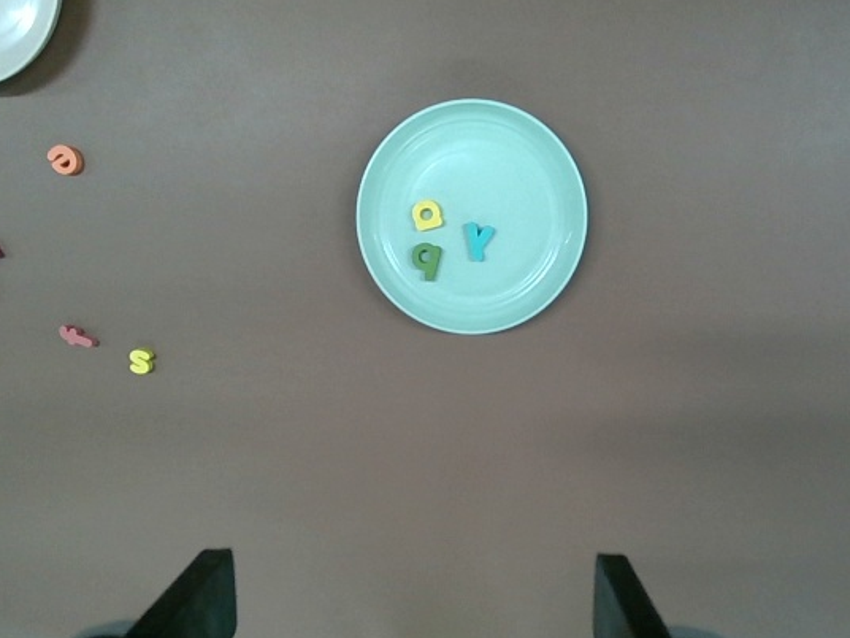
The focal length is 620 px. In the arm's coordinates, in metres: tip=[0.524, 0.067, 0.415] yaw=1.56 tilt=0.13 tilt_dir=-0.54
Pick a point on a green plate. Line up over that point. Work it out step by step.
Green plate: pixel (505, 151)
Where the gripper would land: (473, 307)
Offset right in the image ≈ 0.028 m
Offset up in the image ≈ 0.136 m
Image right, in the arm's axes = (cos(yaw), sin(yaw)) = (cos(1.56), sin(1.56)) = (0.011, 1.000)
Image up, in the arm's axes = (-sin(yaw), cos(yaw)) = (-1.000, 0.011)
Move = offset right × image right + offset up × image up = 0.028 × (0.011, 1.000) + 0.136 × (-1.000, 0.011) = (-0.136, 0.029) m
New position = tip + move = (0.524, 0.067) + (-0.136, 0.029) = (0.388, 0.096) m
Length of the move = √((-0.136)² + 0.029²) = 0.139 m
Lined up before the move (within 0.02 m)? 0.139 ≥ 0.02, so no
